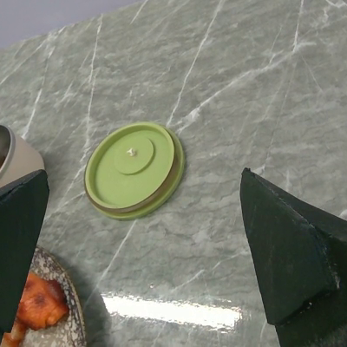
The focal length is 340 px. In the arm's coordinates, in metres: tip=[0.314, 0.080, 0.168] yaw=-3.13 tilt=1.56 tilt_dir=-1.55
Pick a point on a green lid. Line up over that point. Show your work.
Green lid: at (131, 169)
Spot straight below the gripper: (239, 280)
Offset right in the image ~ -0.093 m
Offset up in the image ~ 0.118 m
Image right, in the arm's axes = (cos(yaw), sin(yaw)) = (cos(-3.13), sin(-3.13)) = (-1.000, -0.012)
Image up, in the arm's axes = (-sin(yaw), cos(yaw)) = (0.012, -1.000)
Move = offset right * image right + offset up * image up = -0.093 * (-1.000, -0.012) + 0.118 * (0.012, -1.000) = (0.094, -0.117) m
Target = tip + move = (0.314, 0.080) + (0.094, -0.117) = (0.408, -0.037) m
Length of the move = sqrt(0.094**2 + (-0.117)**2) = 0.150 m
Lined up before the move (within 0.02 m)? 0.150 >= 0.02, so no
